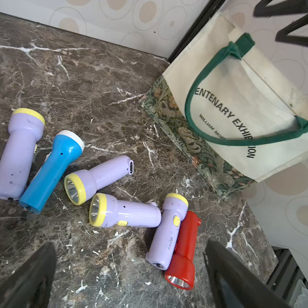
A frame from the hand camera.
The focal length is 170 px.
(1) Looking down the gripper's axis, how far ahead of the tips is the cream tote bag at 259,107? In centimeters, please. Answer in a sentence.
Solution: Projected onto the approach axis, the distance from the fingertips to the cream tote bag at 259,107 comes to 22.3 cm.
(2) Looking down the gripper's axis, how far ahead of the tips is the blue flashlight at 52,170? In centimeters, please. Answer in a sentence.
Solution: Projected onto the approach axis, the distance from the fingertips to the blue flashlight at 52,170 comes to 14.4 cm.
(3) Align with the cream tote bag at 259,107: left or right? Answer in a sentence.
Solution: To line up with the cream tote bag at 259,107, the gripper must shift right.
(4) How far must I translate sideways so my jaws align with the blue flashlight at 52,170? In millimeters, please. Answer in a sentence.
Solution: The horizontal offset in the image from the tool tip to the blue flashlight at 52,170 is 108 mm left.
